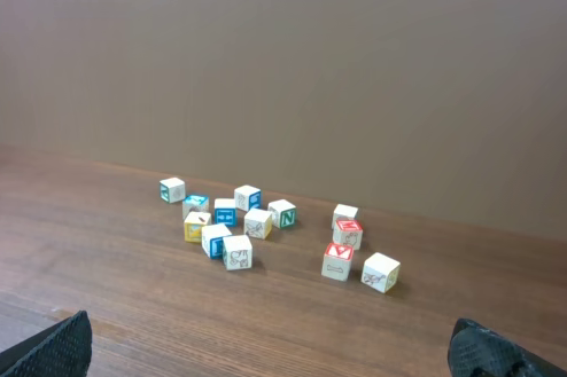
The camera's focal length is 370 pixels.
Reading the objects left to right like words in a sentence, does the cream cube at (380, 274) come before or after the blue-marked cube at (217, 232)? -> After.
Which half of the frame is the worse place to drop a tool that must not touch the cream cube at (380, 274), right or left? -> Right.
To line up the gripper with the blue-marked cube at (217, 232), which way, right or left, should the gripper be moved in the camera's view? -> Left.
